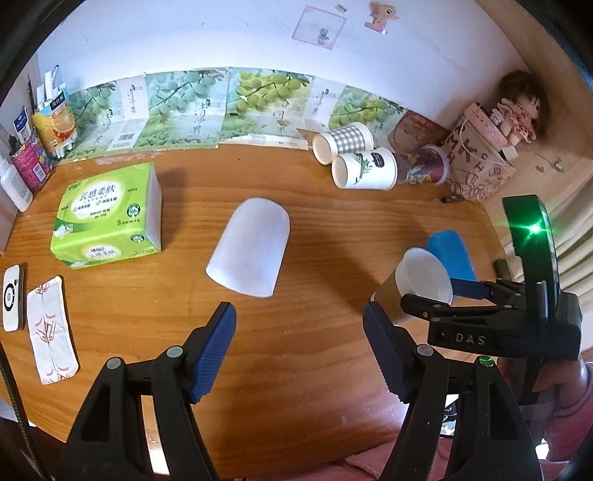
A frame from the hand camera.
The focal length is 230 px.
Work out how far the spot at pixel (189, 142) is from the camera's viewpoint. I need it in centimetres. 31.3cm.
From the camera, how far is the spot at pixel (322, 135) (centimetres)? 32.3cm.
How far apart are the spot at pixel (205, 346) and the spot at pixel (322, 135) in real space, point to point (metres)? 0.333m.
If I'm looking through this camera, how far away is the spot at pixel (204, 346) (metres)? 0.075m.
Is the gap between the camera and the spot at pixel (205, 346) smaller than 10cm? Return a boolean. True
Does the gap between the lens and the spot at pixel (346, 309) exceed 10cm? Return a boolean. True
